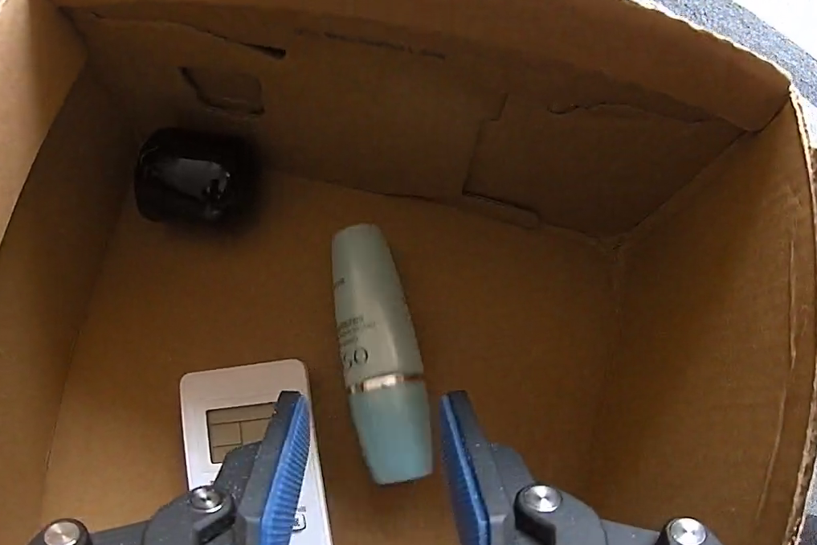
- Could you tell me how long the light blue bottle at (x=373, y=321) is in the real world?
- around 86 mm
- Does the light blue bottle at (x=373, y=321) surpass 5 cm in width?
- no
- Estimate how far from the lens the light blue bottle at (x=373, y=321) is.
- around 157 mm
